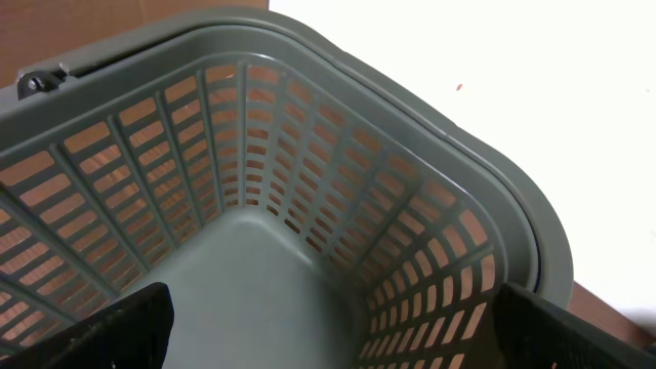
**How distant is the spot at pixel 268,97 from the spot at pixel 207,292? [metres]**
About 0.234 m

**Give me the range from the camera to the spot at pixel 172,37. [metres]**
About 0.226 m

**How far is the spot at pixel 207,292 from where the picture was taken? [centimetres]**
About 38.2 cm

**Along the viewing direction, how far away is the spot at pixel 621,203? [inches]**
About 16.3 in

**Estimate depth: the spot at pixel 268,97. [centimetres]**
About 30.2 cm

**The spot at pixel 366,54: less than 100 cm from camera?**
Yep

